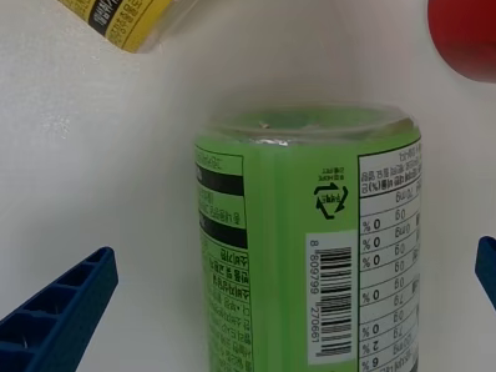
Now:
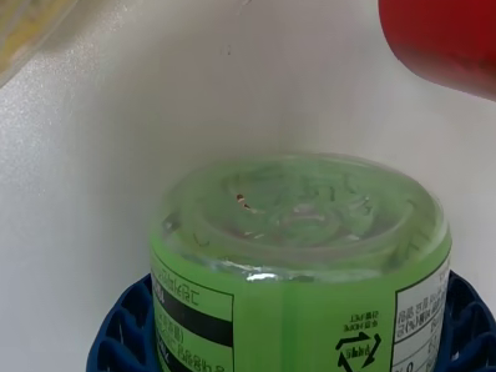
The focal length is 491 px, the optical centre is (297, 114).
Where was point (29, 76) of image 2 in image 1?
[156, 52]
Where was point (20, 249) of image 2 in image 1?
[133, 192]
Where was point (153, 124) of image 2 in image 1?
[246, 97]
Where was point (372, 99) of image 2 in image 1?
[419, 90]
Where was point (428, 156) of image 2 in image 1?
[464, 143]
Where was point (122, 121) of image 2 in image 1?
[222, 93]
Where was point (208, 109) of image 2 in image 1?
[289, 88]
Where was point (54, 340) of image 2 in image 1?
[150, 275]
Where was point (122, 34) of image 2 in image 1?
[229, 24]
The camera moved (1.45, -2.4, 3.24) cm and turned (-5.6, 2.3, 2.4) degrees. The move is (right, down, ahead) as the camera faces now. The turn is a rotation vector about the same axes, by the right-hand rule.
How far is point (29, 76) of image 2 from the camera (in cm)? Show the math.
Match in image 1: (156, 52)
Lens distortion: small
Without the rotation = (156, 52) rotated by (5.6, -2.3, -2.4) degrees = (128, 8)
Disparity in x = 128 - 29 = 99 px
Pixels from centre = 128 - 297 = -169 px
Depth = (focal length * move right - pixels from centre * move ahead) / disparity = (491 * 1.45 - (-169) * 3.24) / 99 = (711.95 - (-547.56)) / 99 = 1259.51 / 99 = 12.7 cm
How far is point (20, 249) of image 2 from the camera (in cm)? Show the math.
Match in image 1: (133, 192)
Lens distortion: small
Without the rotation = (133, 192) rotated by (5.6, -2.3, -2.4) degrees = (115, 151)
Disparity in y = 151 - 249 = -98 px
Pixels from centre = 151 - 114 = 37 px
Depth = (focal length * move down - pixels from centre * move ahead) / disparity = (491 * (-2.4) - 37 * 3.24) / (-98) = (-1178.4 - 119.88) / (-98) = -1298.28 / (-98) = 13.2 cm
